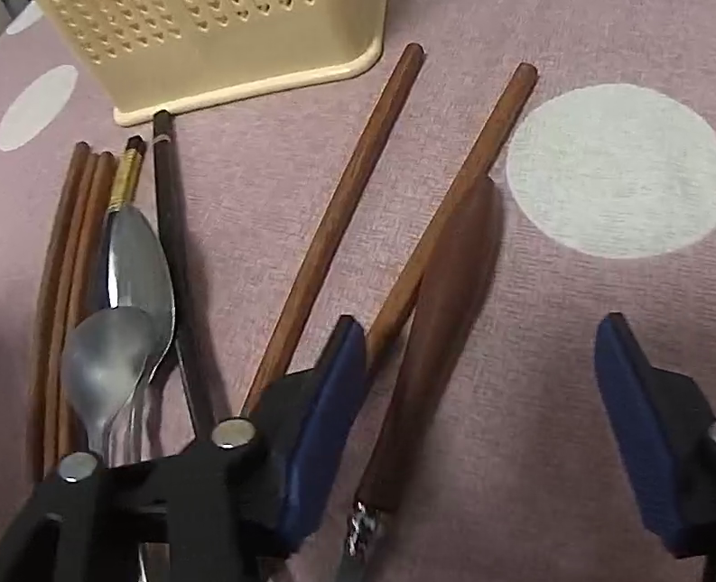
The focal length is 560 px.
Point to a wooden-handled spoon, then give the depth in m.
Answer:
(444, 317), 0.140 m

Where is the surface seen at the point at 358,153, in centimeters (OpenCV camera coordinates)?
(-0.1, -4.4, 17.8)

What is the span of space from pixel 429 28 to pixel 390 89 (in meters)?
0.043

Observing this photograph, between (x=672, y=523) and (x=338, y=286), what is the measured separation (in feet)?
0.376

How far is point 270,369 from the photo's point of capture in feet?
0.496

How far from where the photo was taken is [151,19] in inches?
7.43

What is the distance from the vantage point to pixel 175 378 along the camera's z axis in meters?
0.164

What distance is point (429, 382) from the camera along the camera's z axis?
137 millimetres

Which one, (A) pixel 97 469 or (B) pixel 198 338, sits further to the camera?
(B) pixel 198 338

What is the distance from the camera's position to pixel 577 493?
115mm

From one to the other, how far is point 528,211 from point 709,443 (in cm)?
9.7

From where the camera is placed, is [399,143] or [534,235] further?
[399,143]

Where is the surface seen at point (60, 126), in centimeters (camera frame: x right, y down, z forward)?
(-16.6, -7.8, 26.2)

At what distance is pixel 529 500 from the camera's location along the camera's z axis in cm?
11.8

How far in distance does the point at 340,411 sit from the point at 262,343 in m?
0.064

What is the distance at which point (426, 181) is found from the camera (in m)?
0.169

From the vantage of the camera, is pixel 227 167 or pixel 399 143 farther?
pixel 227 167

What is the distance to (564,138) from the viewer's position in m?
0.160
